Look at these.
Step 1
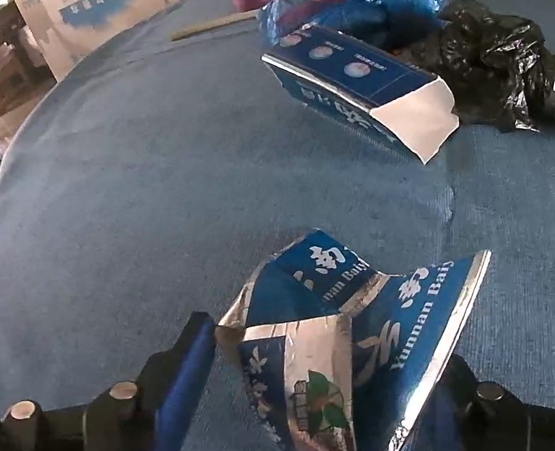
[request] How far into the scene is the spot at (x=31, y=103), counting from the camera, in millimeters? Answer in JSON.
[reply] {"estimate_mm": 2230}
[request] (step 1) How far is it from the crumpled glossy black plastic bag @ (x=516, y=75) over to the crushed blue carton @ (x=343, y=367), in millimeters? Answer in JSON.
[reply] {"estimate_mm": 164}
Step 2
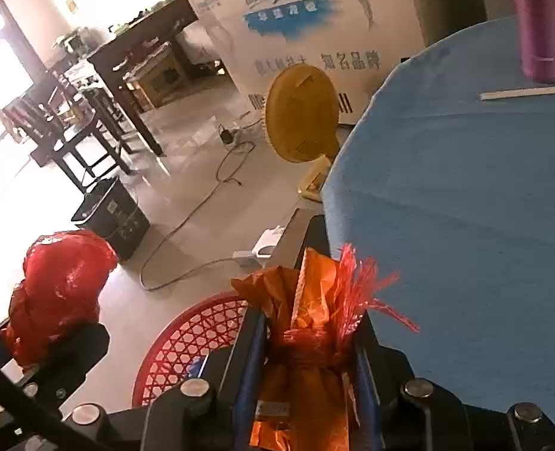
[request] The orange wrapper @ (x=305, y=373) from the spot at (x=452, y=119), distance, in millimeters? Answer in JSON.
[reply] {"estimate_mm": 373}
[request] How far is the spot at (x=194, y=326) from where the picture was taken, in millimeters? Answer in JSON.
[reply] {"estimate_mm": 432}
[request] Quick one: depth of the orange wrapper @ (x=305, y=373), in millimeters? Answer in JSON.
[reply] {"estimate_mm": 107}
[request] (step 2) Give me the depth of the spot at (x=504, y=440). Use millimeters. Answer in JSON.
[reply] {"estimate_mm": 59}
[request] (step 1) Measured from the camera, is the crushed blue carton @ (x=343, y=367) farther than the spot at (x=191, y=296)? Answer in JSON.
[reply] {"estimate": false}
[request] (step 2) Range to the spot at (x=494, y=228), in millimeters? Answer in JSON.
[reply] {"estimate_mm": 266}
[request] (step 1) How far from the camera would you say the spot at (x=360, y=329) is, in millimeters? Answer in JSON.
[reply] {"estimate_mm": 110}
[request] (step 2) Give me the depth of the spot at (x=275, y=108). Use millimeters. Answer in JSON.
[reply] {"estimate_mm": 1068}
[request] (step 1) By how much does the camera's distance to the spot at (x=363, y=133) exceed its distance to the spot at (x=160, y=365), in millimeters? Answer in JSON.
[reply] {"estimate_mm": 102}
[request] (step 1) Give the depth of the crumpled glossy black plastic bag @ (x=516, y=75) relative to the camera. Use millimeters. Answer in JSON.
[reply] {"estimate_mm": 146}
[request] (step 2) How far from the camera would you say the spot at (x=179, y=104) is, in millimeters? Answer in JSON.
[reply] {"estimate_mm": 2793}
